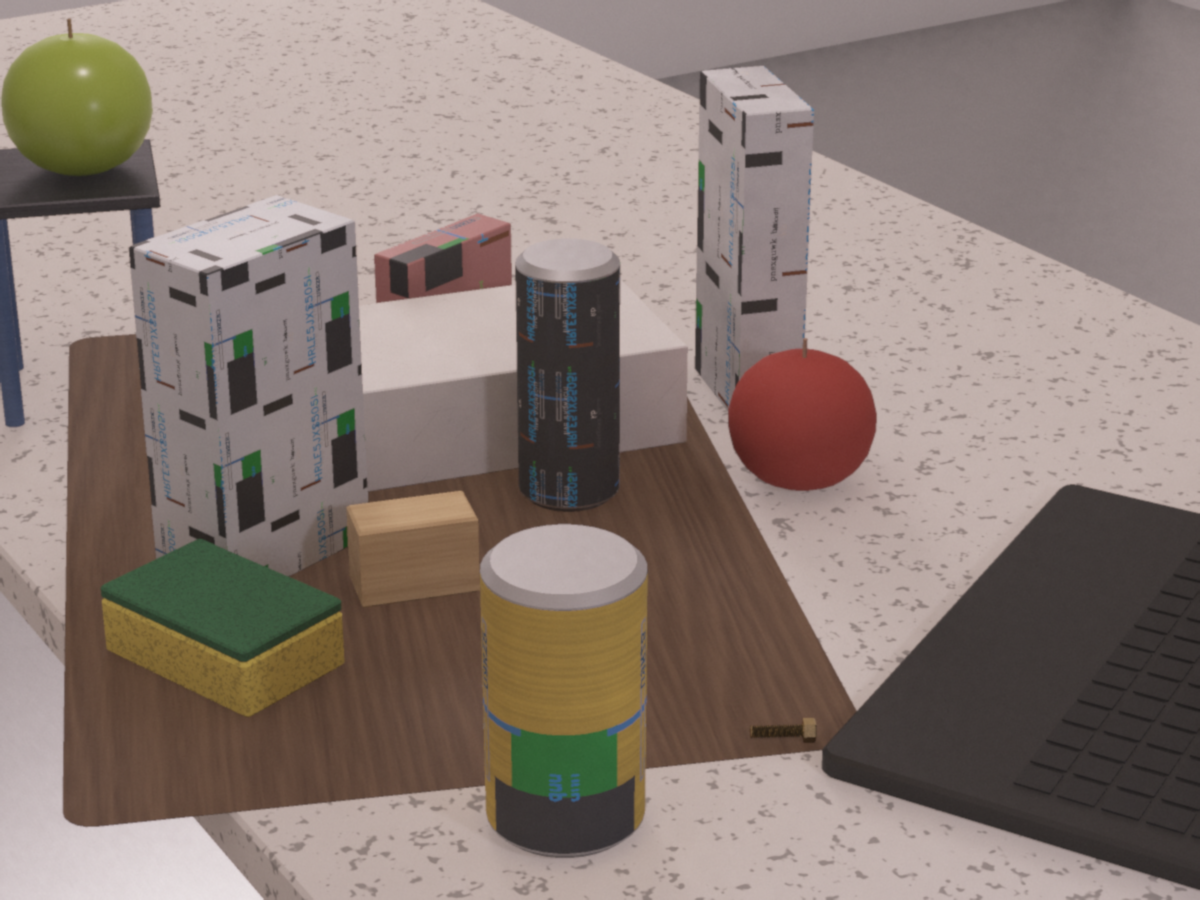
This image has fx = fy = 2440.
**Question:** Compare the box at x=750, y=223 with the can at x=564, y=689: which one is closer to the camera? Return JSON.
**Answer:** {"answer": "can"}

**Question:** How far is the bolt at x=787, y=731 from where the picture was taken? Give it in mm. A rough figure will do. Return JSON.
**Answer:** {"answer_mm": 1063}

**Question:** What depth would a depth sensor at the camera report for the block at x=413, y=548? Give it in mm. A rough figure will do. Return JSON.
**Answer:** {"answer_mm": 1166}

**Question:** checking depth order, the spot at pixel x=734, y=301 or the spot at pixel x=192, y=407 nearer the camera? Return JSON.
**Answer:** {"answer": "spot at pixel x=192, y=407"}

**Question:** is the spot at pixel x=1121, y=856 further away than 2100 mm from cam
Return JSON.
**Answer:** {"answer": false}

